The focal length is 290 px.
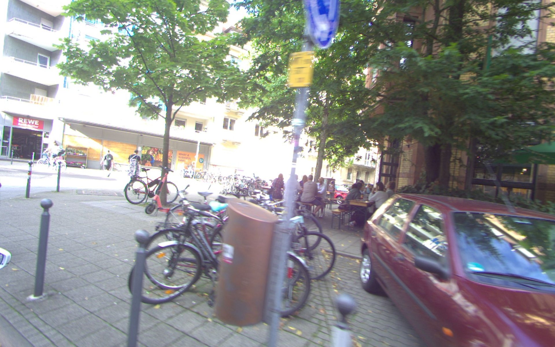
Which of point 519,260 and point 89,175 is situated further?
point 89,175

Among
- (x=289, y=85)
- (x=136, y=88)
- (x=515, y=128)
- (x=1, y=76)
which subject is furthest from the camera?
(x=1, y=76)

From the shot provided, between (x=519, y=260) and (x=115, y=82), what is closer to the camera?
(x=519, y=260)

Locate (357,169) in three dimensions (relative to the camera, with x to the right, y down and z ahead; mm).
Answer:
(11824, -1773, 43021)

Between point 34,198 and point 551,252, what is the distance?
33.8 ft

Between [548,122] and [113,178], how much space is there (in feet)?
64.3

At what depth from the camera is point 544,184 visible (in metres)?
8.42

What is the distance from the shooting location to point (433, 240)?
298 centimetres

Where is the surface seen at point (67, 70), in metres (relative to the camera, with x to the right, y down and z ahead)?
(-4.59, -2.31, 6.21)

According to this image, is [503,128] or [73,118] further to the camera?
[73,118]

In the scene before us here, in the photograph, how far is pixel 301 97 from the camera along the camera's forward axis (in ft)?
5.06

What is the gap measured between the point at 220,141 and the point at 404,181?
73.2ft

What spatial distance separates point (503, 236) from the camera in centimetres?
295

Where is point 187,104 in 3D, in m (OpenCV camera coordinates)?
(-2.73, -2.21, 8.53)

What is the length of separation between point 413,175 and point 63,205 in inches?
422

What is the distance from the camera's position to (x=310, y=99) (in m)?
1.66

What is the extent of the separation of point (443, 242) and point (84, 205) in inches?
315

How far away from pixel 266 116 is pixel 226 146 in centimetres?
2236

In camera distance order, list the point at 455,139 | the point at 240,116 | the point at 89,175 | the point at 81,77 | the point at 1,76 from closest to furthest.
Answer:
the point at 455,139
the point at 81,77
the point at 89,175
the point at 1,76
the point at 240,116

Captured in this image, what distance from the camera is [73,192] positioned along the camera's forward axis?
9444 mm

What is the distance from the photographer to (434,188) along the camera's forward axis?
21.8ft

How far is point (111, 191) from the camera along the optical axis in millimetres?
10850

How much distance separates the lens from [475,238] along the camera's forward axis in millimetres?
3663
